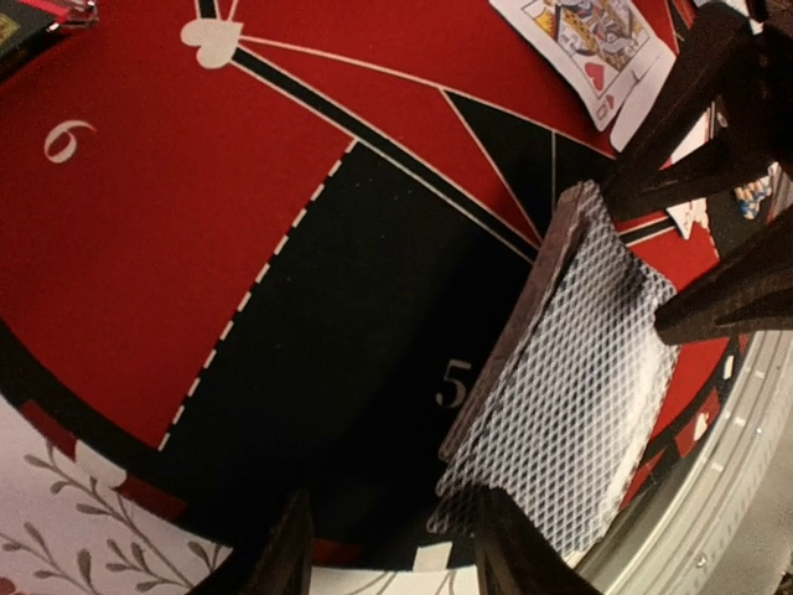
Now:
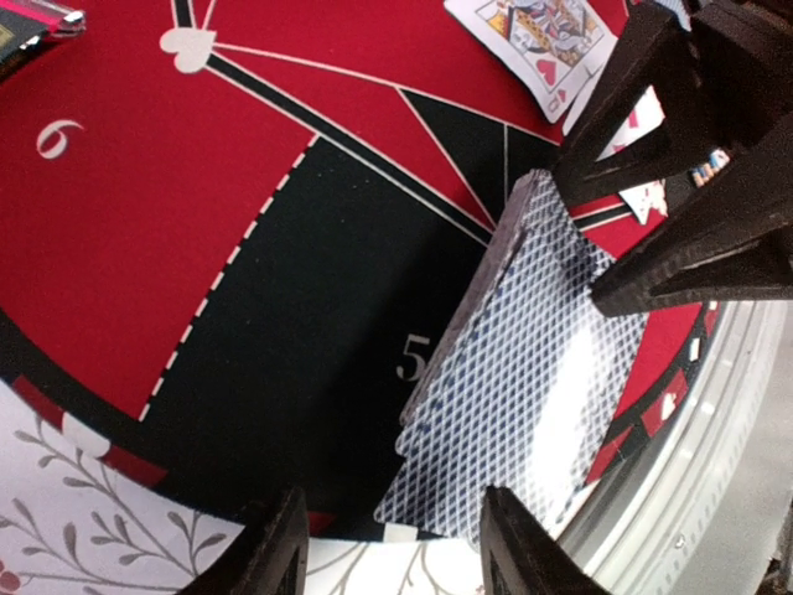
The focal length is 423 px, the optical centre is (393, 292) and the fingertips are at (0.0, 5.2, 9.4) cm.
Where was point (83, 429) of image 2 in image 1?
[97, 458]
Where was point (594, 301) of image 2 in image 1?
[656, 330]
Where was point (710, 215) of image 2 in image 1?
[786, 248]
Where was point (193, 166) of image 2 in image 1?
[218, 173]
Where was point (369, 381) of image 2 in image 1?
[407, 408]
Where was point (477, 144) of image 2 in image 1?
[523, 152]
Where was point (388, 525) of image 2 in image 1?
[420, 554]
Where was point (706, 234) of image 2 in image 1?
[782, 269]
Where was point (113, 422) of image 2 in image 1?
[129, 451]
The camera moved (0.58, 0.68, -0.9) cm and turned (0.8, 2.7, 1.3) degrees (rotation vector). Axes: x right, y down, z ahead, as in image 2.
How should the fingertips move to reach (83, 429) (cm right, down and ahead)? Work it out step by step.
Match in image 1: (97, 458)
Lens distortion: too large to triangulate
Estimated depth ≈ 8.1 cm
Right of the camera ≈ -7.6 cm
Down from the camera ≈ 3.4 cm
From the fingertips = (right, down, depth) − fingertips = (-7.6, 3.4, 8.1) − (0.0, 5.2, 9.4) = (-7.6, -1.8, -1.3) cm
If I closed now, would that point be between the fingertips? no
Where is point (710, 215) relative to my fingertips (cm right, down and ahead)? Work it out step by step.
Match in image 1: (786, 248)
Lens distortion: too large to triangulate
Estimated depth ≈ 7.8 cm
Right of the camera ≈ 7.3 cm
Down from the camera ≈ -1.8 cm
From the fingertips = (right, down, depth) − fingertips = (7.3, -1.8, 7.8) − (0.0, 5.2, 9.4) = (7.3, -7.0, -1.6) cm
If I closed now, would that point be between the fingertips? no
